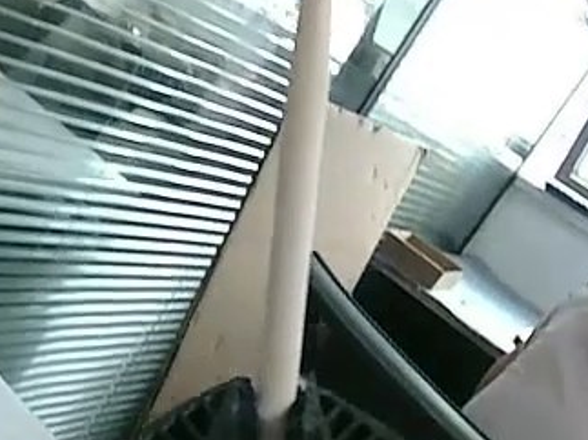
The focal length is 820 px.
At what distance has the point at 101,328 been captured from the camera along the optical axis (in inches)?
47.11

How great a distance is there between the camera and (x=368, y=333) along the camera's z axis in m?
0.600

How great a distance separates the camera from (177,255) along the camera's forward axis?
1.233 meters

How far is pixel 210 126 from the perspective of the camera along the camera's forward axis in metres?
1.153

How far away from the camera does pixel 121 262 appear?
1163 mm

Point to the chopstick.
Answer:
(297, 157)

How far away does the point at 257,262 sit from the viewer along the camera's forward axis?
1.220 meters

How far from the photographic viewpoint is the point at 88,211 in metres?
1.076

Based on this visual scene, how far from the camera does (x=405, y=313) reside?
169.2 centimetres
